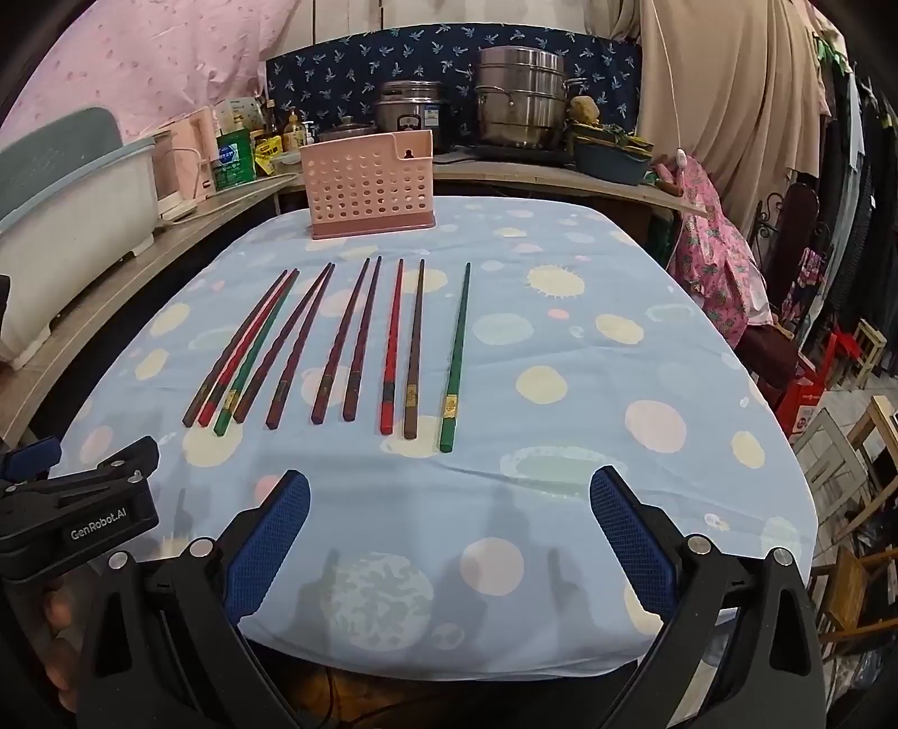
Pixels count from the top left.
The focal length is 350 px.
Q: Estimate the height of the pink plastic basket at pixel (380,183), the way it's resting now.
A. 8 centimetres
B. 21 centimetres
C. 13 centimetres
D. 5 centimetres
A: C
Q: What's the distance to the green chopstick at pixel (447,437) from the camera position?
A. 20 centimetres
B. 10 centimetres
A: A
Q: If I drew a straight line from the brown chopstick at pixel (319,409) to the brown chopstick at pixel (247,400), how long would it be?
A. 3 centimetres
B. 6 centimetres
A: B
